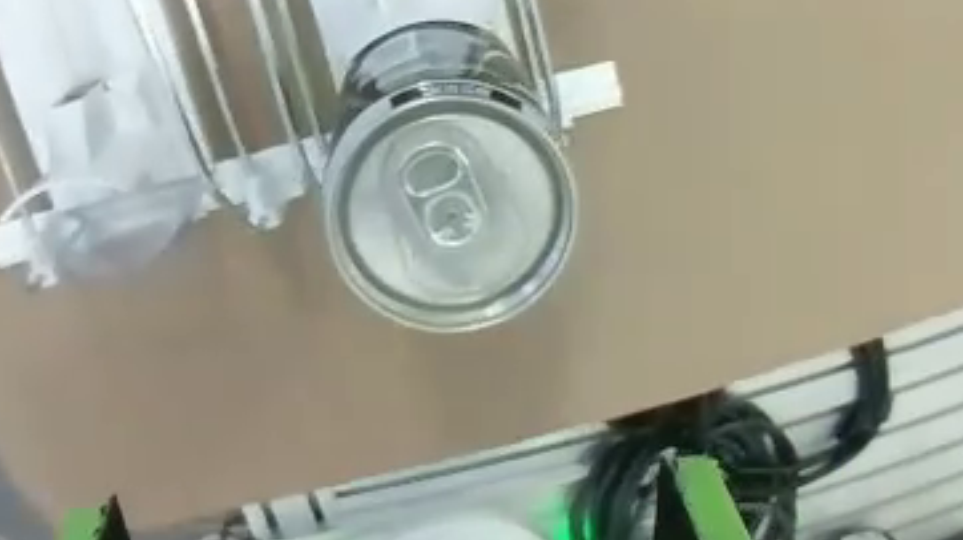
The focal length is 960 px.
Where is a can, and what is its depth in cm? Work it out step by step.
Position in the image: (448, 187)
Edges: (325, 176), (570, 176)
Span in the image = 570 - 325 = 245 px
True span: about 5.2 cm
Distance = focal length * true span / span in the image = 960 * 5.2 / 245 = 20.4 cm
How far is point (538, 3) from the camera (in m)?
0.33
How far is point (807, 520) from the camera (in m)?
0.58
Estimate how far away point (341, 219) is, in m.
0.21
